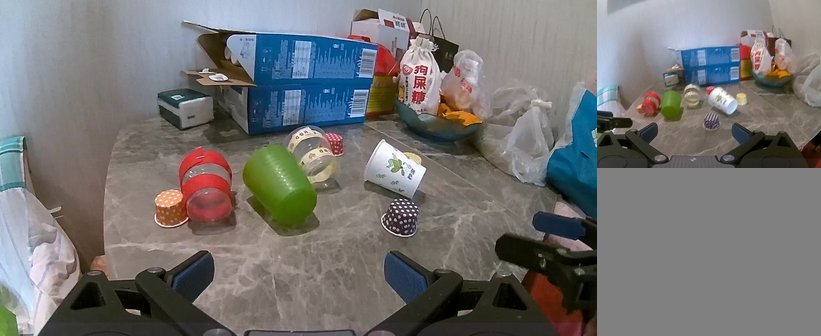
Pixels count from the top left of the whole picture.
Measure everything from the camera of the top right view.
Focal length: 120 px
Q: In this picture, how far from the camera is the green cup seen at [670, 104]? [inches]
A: 13.7 in.
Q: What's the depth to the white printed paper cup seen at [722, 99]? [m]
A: 0.336 m.
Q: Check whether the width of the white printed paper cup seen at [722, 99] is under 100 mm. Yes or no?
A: Yes.
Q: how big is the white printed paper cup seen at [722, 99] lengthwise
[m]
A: 0.094 m.
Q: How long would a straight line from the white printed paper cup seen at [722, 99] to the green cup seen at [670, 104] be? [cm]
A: 15.6 cm.
